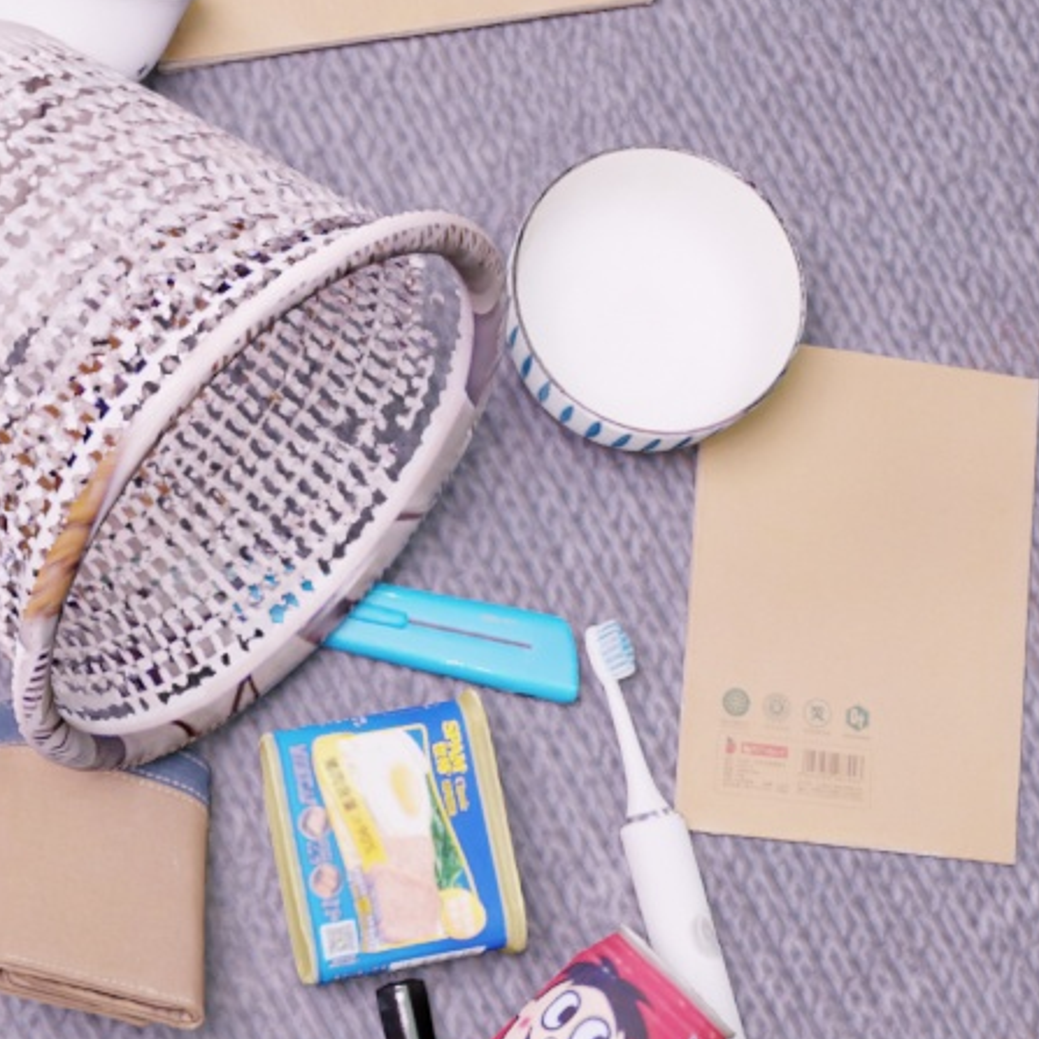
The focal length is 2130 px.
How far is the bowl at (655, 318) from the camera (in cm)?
84.4
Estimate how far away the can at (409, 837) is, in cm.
81.0
